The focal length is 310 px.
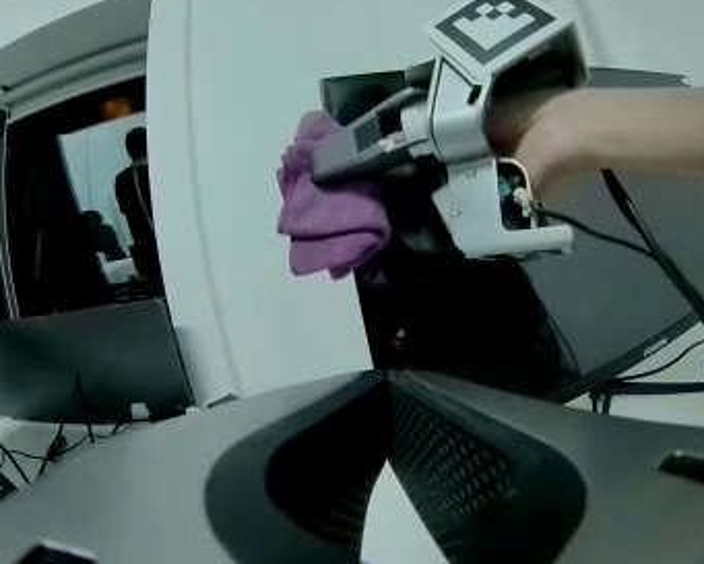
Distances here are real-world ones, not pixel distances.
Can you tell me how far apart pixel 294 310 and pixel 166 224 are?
0.328 metres

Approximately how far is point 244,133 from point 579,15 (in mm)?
1128

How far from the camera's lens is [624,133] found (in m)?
0.111

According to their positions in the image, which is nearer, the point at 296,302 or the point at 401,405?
the point at 401,405

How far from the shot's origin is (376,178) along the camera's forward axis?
0.690 feet

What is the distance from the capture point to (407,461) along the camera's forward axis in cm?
10.2

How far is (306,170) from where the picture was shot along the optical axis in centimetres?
23.2

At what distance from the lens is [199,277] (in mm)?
643

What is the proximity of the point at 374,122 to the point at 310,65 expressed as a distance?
598 mm

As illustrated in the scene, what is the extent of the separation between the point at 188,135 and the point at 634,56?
4.274ft

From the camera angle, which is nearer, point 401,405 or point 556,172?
point 401,405

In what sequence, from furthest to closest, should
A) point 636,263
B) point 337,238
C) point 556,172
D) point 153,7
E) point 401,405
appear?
point 153,7, point 636,263, point 337,238, point 556,172, point 401,405

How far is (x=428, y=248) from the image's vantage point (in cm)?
26.2

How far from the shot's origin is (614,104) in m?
0.113

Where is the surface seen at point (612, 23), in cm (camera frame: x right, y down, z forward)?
(80.6, -77.7, 55.8)

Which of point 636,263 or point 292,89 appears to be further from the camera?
point 292,89

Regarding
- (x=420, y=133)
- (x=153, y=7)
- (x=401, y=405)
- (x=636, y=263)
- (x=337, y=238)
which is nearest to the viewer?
(x=401, y=405)

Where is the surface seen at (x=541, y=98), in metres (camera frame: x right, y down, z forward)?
(0.106, -0.100, 0.135)

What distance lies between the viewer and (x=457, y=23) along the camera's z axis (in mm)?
132

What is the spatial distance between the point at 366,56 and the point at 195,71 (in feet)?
1.344

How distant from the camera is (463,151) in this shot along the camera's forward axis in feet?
0.461

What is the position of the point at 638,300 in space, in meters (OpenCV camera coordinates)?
(0.315, 0.036, 0.268)

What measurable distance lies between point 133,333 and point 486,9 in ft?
2.343
